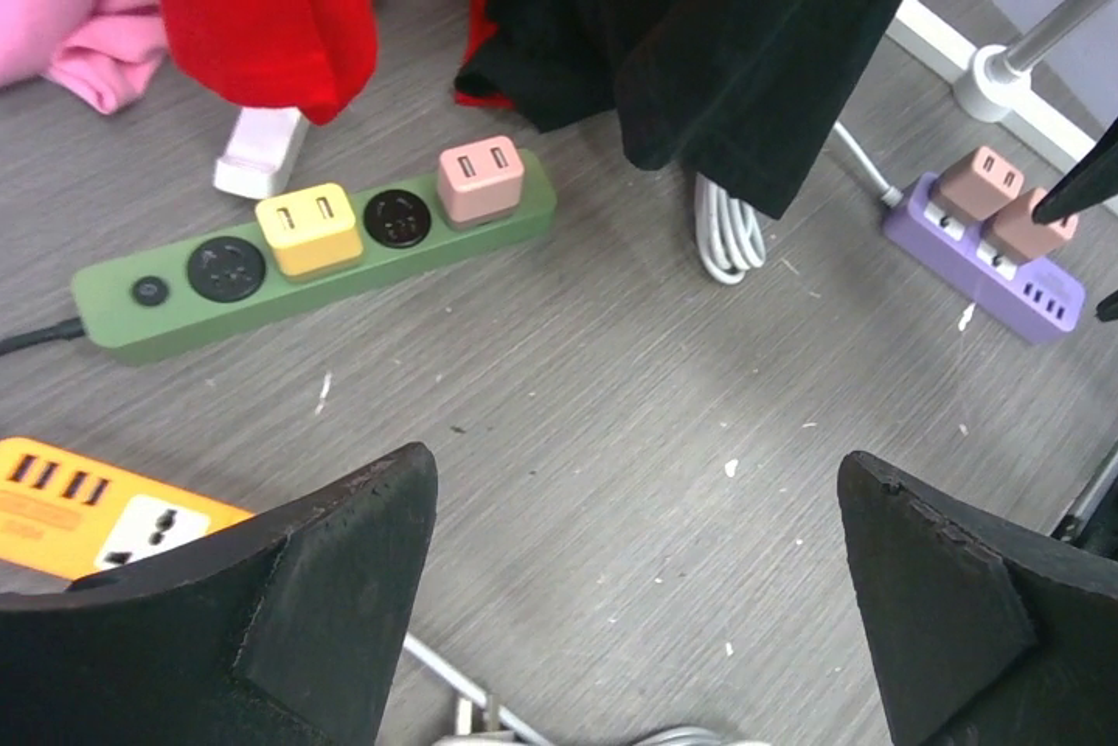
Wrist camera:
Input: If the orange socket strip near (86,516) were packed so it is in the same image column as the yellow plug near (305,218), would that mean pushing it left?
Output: no
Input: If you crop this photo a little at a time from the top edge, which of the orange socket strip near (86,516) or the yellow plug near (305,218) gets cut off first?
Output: the yellow plug
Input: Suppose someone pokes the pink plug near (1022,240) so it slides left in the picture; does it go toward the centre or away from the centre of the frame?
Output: toward the centre
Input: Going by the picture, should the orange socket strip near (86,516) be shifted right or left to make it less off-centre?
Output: right
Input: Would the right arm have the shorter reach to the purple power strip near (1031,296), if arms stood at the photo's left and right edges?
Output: yes
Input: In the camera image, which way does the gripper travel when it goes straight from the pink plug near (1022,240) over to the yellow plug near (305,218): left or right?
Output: left
